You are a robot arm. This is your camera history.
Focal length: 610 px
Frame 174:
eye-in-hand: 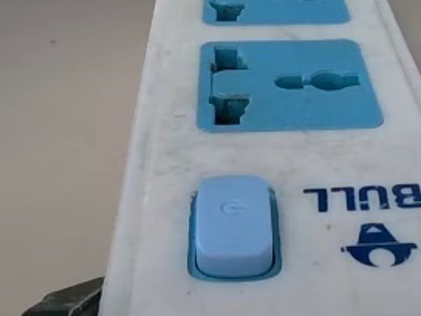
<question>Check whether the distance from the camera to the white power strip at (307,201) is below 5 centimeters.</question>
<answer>No.</answer>
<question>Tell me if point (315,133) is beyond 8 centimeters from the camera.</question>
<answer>Yes.</answer>
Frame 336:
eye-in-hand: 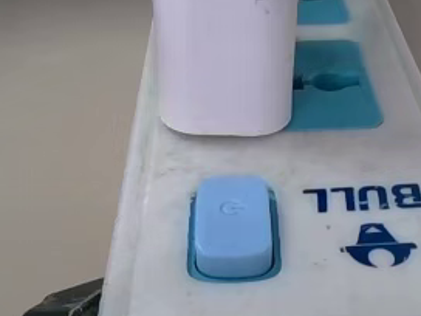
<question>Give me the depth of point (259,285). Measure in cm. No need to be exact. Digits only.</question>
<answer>8</answer>
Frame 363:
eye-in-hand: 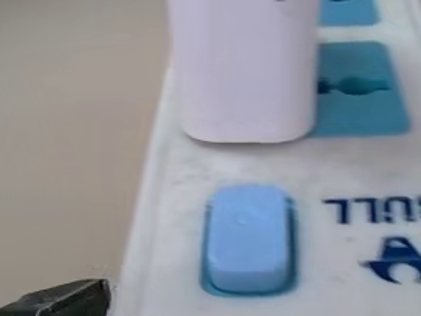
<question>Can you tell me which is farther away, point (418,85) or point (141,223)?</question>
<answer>point (418,85)</answer>
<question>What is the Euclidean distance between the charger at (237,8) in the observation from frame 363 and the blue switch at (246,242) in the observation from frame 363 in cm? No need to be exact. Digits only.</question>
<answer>4</answer>
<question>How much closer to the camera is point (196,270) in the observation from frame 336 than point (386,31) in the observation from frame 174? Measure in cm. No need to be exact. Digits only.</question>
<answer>5</answer>
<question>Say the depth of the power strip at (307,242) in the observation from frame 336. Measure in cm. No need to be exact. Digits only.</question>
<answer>9</answer>
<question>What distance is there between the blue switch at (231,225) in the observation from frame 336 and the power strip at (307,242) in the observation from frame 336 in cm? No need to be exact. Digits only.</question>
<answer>1</answer>
